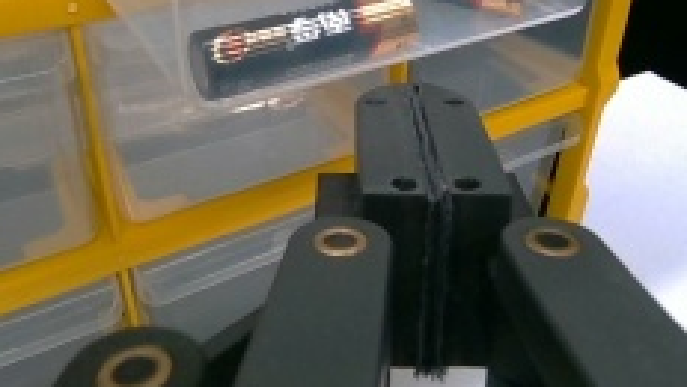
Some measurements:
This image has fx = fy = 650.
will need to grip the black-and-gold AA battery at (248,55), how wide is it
0.5 in
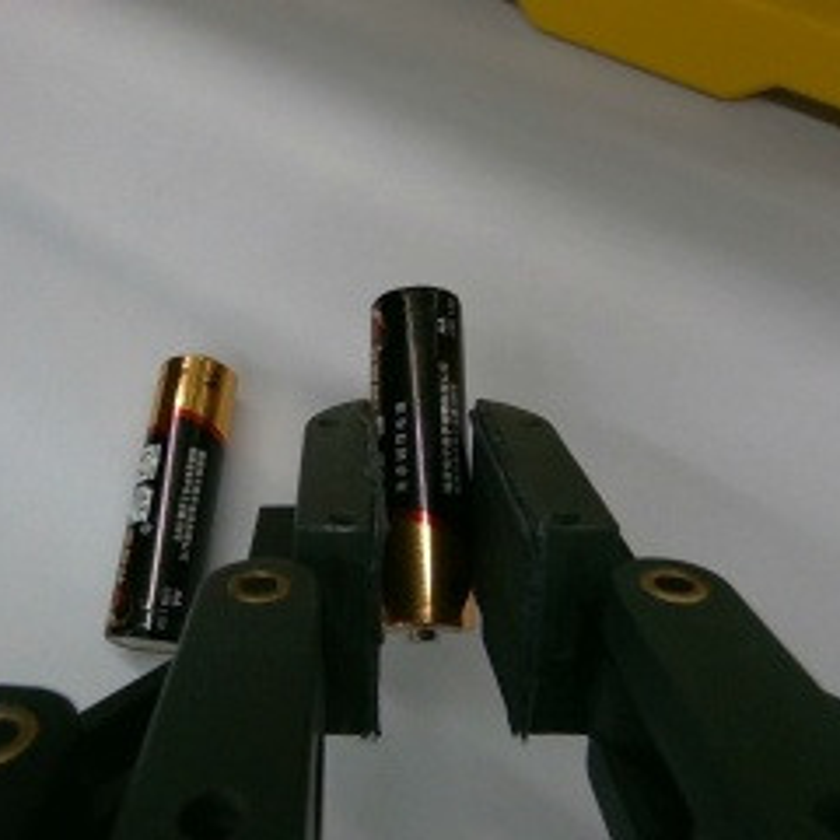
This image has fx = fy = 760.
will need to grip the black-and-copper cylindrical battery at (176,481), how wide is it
0.5 in
